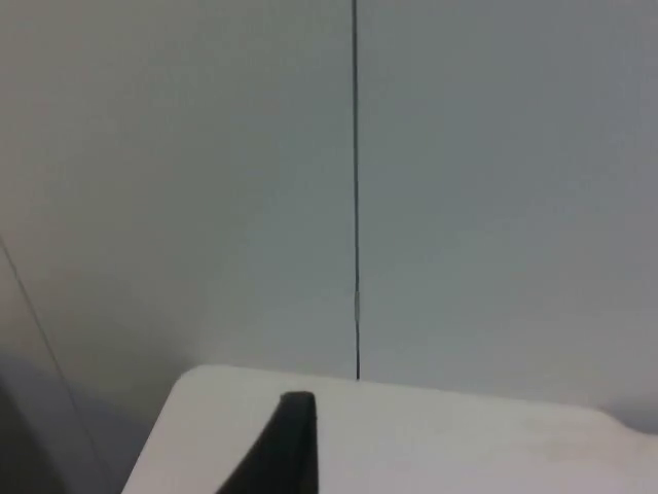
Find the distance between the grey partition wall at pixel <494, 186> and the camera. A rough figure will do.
556 mm
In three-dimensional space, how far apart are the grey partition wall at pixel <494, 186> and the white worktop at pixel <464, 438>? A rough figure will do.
292 mm
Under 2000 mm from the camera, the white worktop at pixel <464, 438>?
Yes
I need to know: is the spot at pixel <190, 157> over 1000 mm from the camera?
No
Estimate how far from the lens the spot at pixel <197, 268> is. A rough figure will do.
682 mm
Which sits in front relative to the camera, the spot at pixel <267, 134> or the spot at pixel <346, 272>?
The spot at pixel <267, 134>
